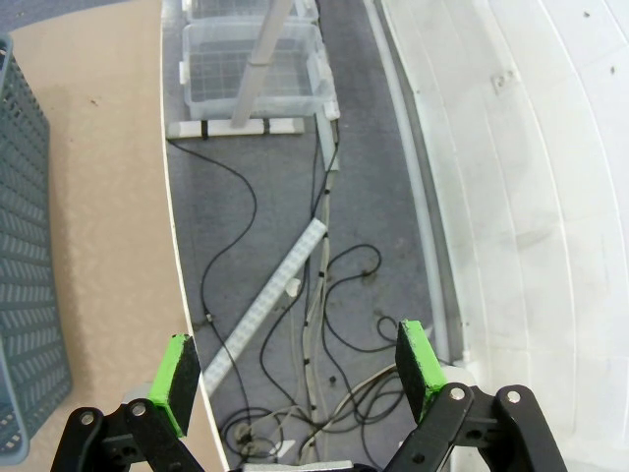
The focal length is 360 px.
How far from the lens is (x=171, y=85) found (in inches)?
46.45

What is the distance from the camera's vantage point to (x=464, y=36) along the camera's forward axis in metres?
1.070

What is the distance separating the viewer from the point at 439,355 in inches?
53.06

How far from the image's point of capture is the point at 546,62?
793mm

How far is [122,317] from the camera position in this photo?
28.0 centimetres

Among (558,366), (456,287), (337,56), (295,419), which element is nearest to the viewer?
(558,366)

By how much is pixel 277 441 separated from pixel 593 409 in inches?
41.56

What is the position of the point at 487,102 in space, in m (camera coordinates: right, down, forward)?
(0.591, -0.489, 1.051)

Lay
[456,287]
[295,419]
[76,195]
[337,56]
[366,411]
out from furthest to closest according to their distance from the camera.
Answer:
[337,56], [456,287], [366,411], [295,419], [76,195]

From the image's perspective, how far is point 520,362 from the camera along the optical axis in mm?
1046

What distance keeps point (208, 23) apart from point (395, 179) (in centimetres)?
97.2

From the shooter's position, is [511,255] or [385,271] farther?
[385,271]

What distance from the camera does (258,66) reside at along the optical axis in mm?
844

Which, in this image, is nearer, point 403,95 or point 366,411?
point 366,411

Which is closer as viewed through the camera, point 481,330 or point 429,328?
point 481,330

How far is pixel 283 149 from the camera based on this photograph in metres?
1.292

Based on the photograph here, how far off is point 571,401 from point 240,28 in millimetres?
1760

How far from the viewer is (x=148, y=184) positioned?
0.301 metres

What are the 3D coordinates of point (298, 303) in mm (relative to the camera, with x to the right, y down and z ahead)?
(-56, 197, 1229)

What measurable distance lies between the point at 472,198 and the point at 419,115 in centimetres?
44.7

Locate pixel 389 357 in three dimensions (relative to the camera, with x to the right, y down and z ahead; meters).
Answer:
(0.288, 0.423, 1.303)

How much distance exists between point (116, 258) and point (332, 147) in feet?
3.789

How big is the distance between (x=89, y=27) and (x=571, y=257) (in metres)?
1.171
